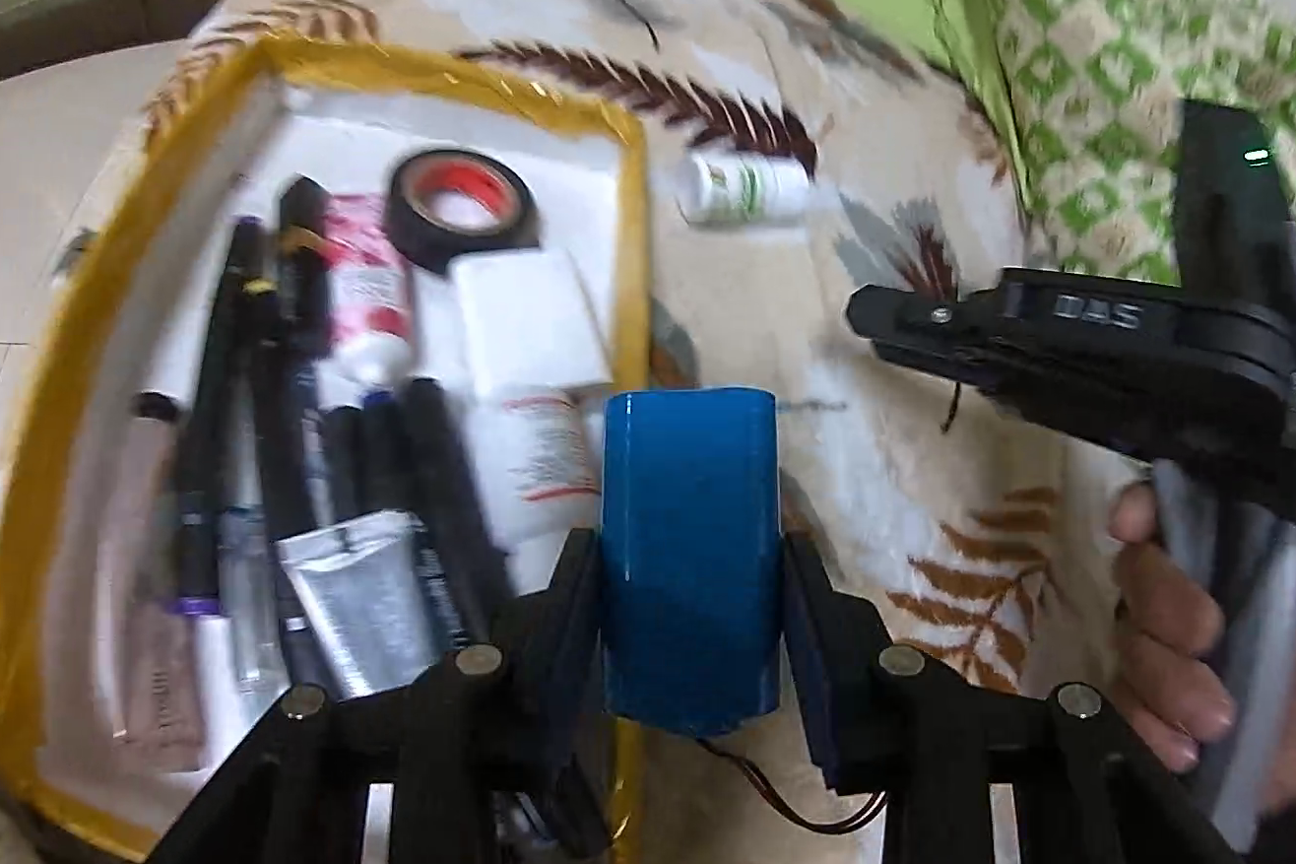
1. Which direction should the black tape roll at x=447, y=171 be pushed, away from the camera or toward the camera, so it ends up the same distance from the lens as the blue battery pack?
toward the camera
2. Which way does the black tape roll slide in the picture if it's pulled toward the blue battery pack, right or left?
right
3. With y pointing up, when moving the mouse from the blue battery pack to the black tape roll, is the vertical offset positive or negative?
positive
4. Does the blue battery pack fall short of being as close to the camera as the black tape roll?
no
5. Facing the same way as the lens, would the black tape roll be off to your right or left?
left
